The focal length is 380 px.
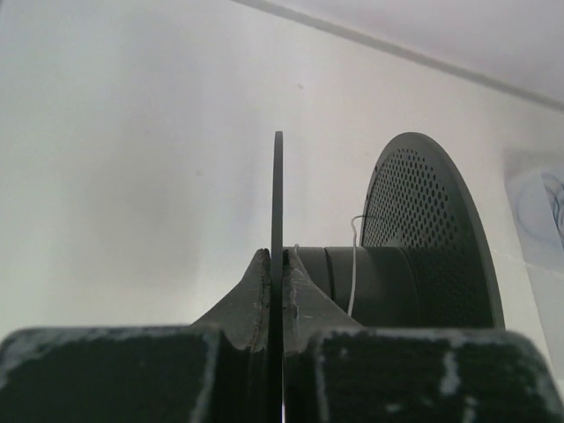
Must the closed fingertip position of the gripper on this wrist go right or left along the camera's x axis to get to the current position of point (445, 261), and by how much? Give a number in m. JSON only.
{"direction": "right", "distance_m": 0.060}

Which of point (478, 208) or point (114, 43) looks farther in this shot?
point (478, 208)

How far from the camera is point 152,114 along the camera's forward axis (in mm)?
427

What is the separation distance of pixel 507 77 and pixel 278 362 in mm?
715

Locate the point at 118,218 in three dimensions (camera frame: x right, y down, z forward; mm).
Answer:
(-167, 7, 386)

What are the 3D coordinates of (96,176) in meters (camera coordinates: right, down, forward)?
(-0.192, -0.036, 0.390)

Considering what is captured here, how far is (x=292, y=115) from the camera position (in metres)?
0.484

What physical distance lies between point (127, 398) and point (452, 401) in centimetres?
2.6

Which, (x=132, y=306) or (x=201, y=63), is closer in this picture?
(x=132, y=306)

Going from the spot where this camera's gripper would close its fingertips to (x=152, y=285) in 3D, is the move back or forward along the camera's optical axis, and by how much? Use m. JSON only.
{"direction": "forward", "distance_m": 0.229}

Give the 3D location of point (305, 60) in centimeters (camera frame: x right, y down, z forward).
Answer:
(3.2, -20.6, 51.6)

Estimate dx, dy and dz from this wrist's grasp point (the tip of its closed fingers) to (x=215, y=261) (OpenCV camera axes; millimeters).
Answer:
(-70, 35, 255)

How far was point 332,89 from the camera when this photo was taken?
1.694ft

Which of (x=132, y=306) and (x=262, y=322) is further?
(x=132, y=306)

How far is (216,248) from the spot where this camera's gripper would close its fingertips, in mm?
269

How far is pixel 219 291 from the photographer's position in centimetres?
39.7

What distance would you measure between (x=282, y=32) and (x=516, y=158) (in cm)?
41.0

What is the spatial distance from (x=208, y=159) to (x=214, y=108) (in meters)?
0.066

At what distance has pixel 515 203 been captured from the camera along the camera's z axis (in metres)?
0.554

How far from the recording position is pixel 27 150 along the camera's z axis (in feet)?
1.235

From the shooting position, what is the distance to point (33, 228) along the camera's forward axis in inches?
14.16

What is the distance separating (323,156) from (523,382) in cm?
46.0

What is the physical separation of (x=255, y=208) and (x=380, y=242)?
25.5cm

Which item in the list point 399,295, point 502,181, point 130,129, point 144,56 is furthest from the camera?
point 502,181

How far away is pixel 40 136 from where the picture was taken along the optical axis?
1.260 ft

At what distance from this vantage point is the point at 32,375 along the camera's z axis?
3.1 centimetres

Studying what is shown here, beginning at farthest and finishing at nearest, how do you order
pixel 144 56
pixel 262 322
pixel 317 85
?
pixel 317 85 > pixel 144 56 > pixel 262 322
